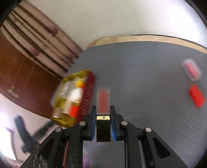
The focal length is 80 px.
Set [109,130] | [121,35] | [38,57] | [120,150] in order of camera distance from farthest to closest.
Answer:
[38,57]
[121,35]
[120,150]
[109,130]

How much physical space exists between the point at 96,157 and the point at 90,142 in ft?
0.170

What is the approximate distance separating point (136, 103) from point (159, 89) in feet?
0.253

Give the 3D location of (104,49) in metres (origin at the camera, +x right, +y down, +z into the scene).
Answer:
(0.007, -0.226, 0.410)

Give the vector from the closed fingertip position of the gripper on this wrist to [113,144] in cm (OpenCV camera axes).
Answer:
(2.6, 10.6, 3.8)

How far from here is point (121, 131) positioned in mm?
70

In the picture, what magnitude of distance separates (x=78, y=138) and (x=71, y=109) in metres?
0.246

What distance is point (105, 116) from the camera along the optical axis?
0.097m

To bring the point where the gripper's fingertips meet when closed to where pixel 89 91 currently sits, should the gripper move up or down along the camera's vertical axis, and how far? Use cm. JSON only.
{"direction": "up", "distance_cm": 3.0}

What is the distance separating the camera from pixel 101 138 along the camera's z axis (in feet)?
0.272

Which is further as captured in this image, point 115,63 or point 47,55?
point 47,55

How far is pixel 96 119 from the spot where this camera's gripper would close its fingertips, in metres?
0.035

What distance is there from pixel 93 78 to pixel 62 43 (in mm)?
640

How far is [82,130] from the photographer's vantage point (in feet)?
0.234

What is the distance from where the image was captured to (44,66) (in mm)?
593

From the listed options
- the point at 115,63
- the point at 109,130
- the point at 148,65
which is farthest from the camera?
the point at 115,63

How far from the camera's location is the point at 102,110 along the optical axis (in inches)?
4.04

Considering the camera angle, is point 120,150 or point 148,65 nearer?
point 120,150

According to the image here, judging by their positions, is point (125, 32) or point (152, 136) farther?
point (125, 32)

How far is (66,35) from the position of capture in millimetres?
596

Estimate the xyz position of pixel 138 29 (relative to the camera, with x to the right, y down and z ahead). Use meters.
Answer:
(0.184, -0.311, 0.300)

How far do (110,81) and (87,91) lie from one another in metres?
0.089

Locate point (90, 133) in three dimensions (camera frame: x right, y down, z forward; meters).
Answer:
(-0.012, 0.043, 0.068)

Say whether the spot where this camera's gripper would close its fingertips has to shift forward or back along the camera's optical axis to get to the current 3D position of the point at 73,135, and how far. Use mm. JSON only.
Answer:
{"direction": "back", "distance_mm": 69}

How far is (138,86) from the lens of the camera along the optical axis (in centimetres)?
21.0

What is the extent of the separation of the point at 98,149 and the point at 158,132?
0.164 meters

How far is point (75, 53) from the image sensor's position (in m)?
0.754
